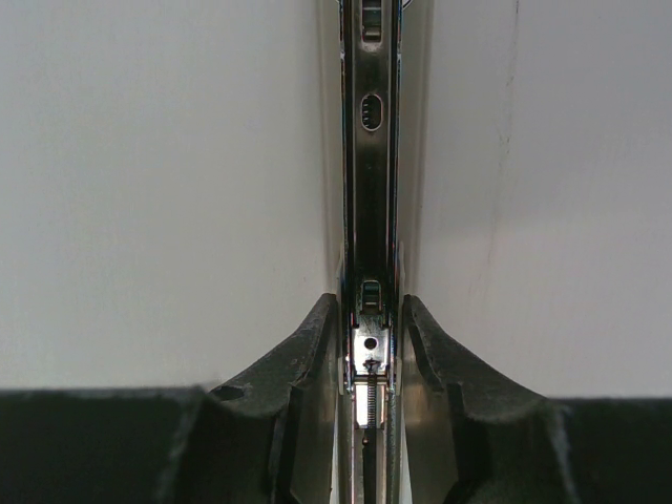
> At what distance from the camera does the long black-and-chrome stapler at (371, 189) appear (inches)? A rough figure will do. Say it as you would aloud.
Five inches.
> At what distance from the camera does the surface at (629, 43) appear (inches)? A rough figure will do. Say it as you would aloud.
Six inches.
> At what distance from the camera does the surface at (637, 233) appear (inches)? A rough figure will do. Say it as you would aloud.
Seven inches.
